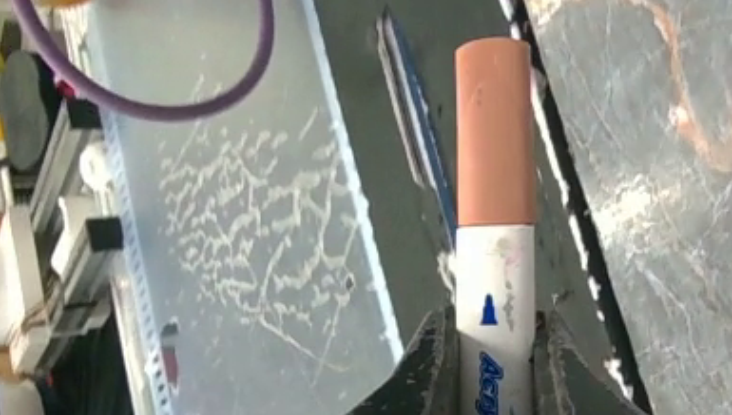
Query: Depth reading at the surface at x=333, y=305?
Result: 39.1 cm
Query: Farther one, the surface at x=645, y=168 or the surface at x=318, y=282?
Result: the surface at x=318, y=282
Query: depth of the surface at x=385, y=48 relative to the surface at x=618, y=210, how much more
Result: 10.0 cm
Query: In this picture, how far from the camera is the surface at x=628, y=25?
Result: 22.3 cm
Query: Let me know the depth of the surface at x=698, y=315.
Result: 20.8 cm
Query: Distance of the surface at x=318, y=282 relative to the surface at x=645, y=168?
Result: 21.1 cm
